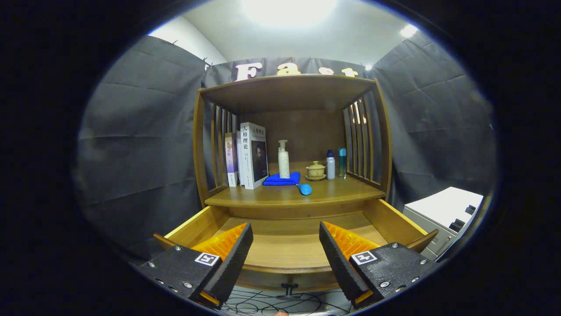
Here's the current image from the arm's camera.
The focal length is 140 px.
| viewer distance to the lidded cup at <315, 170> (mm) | 560 |
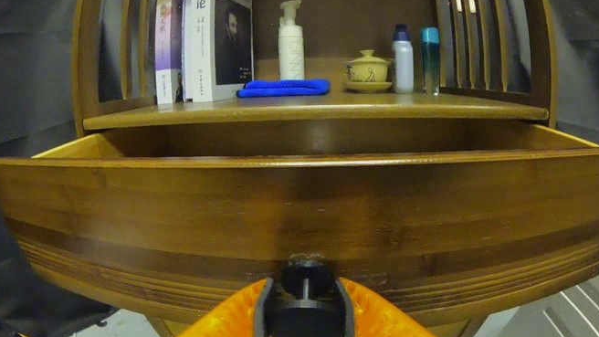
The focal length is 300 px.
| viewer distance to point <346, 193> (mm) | 144 |
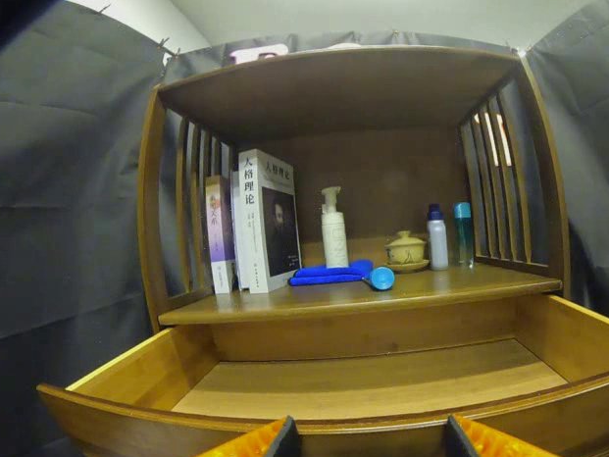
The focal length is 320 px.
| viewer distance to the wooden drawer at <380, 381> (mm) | 335 |
